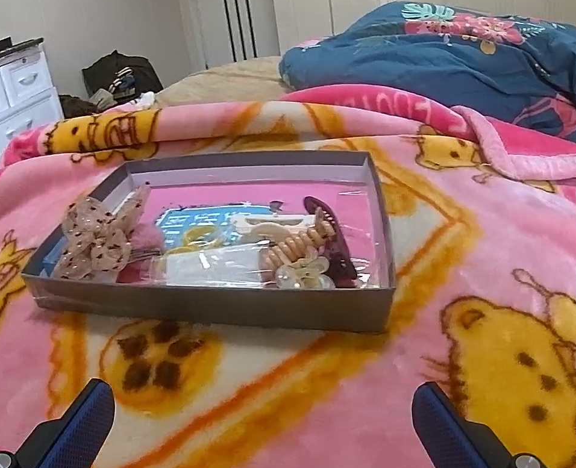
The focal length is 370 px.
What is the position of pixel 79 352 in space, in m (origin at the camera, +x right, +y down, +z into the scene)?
(-0.155, 0.085, 0.233)

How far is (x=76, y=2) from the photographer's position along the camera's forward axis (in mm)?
1718

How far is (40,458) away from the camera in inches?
2.29

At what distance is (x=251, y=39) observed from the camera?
3.002m

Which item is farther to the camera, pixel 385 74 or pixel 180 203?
pixel 385 74

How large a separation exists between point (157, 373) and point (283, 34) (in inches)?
107.26

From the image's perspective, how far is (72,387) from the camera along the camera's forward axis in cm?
20.5

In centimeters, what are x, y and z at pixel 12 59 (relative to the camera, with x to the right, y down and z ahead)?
(-110.1, -77.5, 108.8)

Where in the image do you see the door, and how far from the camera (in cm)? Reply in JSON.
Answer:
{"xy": [257, 21], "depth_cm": 288.3}

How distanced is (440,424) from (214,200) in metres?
0.355

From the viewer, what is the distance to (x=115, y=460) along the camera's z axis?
0.529 ft

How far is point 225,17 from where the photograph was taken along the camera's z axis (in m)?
2.921

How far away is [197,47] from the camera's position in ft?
10.333

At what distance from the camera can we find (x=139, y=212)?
0.988 ft

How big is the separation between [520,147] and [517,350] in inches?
14.13

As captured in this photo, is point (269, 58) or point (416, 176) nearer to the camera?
point (416, 176)

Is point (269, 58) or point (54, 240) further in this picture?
point (269, 58)

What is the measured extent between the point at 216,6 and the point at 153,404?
3509mm
